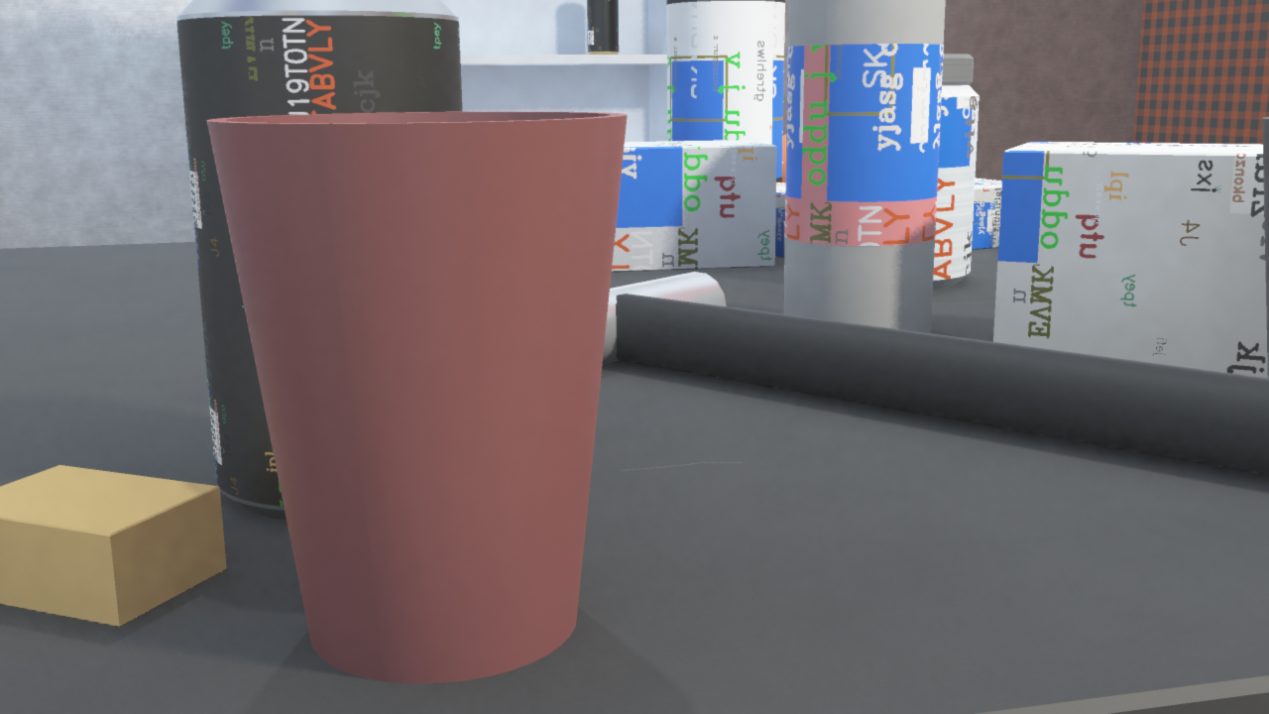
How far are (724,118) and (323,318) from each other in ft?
2.00

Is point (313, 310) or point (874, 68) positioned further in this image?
point (874, 68)

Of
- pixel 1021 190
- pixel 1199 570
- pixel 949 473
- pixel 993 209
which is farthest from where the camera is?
pixel 993 209

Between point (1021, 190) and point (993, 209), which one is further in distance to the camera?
point (993, 209)

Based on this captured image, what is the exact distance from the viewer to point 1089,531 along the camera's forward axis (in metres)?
0.29

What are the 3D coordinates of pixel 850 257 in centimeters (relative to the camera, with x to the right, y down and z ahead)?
(8.3, -3.8, 47.9)

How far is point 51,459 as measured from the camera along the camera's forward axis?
35.1 cm

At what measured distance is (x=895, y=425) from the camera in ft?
1.24

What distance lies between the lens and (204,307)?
0.981ft

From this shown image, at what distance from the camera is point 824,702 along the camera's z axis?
0.21 m

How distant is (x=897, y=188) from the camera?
0.47 metres

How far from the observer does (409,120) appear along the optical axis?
254mm

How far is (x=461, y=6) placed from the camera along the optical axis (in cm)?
214.1

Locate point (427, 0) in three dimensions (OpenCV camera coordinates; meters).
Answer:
(-0.048, -0.083, 0.290)

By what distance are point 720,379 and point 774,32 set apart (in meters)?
0.41

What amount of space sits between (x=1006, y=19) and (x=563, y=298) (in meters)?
4.58
